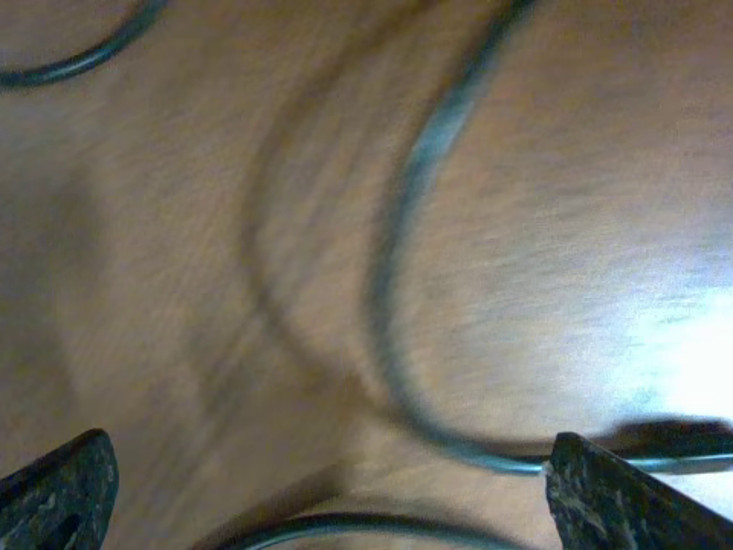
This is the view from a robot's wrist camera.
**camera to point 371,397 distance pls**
Approx. 15.5 centimetres.

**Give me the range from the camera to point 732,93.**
Approx. 15.6 centimetres.

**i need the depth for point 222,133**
Approx. 16.5 centimetres.

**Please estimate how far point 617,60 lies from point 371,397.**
Approx. 13.1 centimetres.

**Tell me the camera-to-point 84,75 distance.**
Approx. 17.0 centimetres.

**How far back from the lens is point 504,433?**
Approx. 15.2 centimetres.

